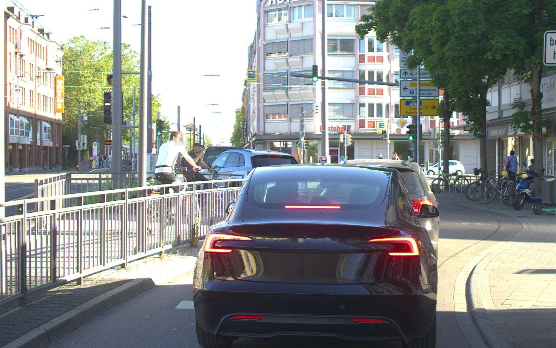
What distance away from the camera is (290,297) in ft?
22.5

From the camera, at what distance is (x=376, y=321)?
268 inches

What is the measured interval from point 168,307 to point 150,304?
22 cm

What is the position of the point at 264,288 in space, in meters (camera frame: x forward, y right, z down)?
(6.99, -0.08, 0.82)

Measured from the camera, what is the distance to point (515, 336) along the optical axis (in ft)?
27.6

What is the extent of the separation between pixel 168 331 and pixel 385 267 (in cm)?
256

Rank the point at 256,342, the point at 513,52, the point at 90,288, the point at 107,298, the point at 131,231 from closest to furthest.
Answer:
the point at 256,342, the point at 107,298, the point at 90,288, the point at 131,231, the point at 513,52

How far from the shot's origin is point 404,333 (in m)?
6.83

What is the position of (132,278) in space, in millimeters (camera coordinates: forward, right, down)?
(11169, -1615, 1206)

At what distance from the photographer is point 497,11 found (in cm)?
3060

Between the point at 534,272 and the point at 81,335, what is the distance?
6.93 metres

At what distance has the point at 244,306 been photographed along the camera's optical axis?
6.86 meters

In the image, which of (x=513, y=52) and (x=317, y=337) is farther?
(x=513, y=52)

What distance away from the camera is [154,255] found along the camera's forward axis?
12486 mm

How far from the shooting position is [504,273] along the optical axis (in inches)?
513

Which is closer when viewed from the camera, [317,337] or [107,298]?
[317,337]

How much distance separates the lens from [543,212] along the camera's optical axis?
2729cm

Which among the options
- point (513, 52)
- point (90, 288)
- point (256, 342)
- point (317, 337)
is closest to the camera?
point (317, 337)

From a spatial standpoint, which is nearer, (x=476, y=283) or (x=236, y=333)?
(x=236, y=333)

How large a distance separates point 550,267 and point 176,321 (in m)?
6.58

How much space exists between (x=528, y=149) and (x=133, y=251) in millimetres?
38107

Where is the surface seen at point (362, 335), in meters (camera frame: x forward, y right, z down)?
(6.83, 0.59, 1.12)

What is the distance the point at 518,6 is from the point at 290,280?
23242 mm
